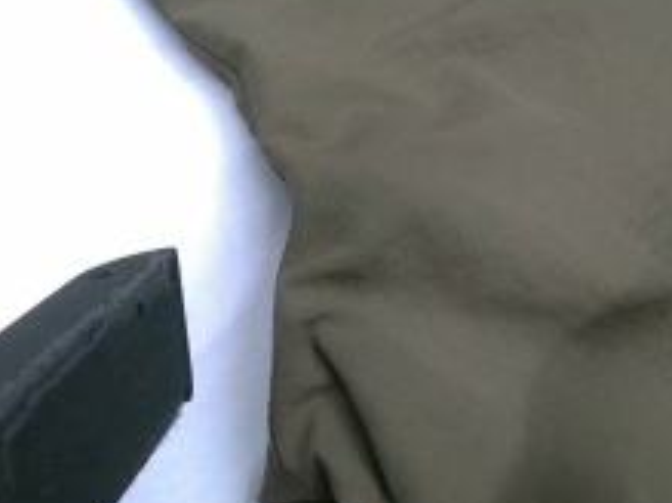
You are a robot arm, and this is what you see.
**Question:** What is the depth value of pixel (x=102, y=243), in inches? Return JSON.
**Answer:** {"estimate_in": 5.9}

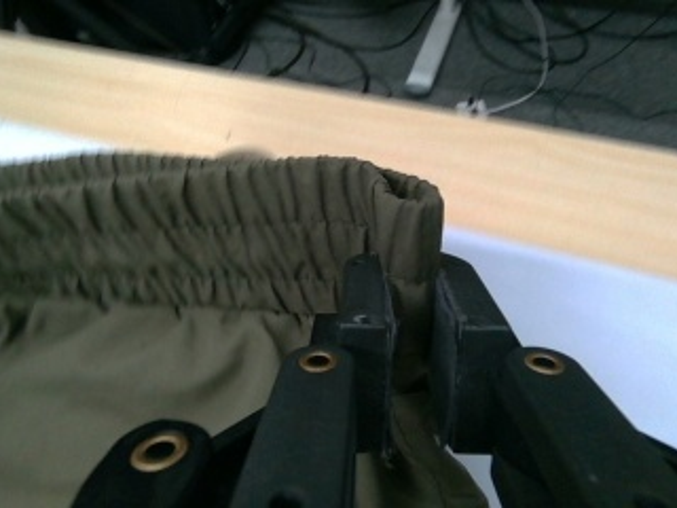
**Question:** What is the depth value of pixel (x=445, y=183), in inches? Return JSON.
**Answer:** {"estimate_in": 9.7}

